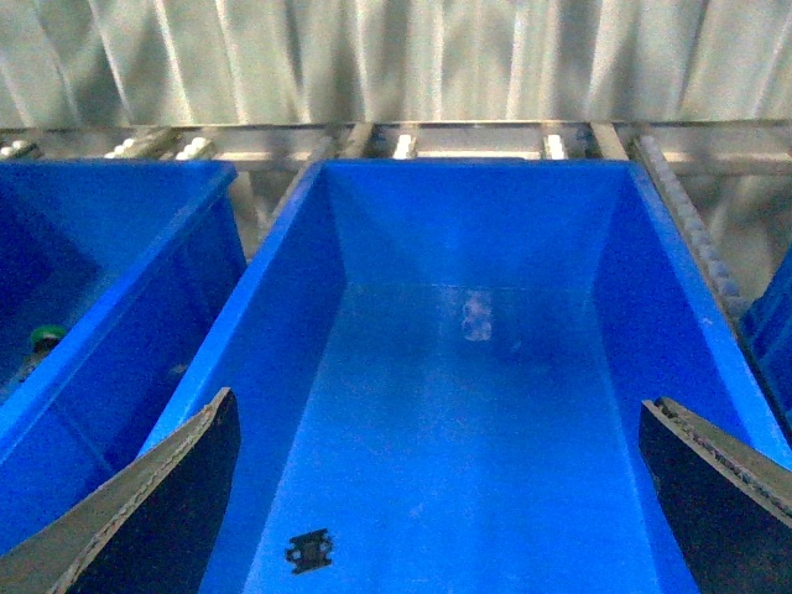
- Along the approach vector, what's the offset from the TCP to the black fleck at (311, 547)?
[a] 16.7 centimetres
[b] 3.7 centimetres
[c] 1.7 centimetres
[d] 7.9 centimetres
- [a] 16.7 centimetres
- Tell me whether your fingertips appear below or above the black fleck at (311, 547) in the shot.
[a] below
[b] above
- [b] above
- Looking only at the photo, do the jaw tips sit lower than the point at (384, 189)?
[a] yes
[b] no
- [a] yes
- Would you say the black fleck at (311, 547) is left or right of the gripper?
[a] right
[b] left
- [b] left
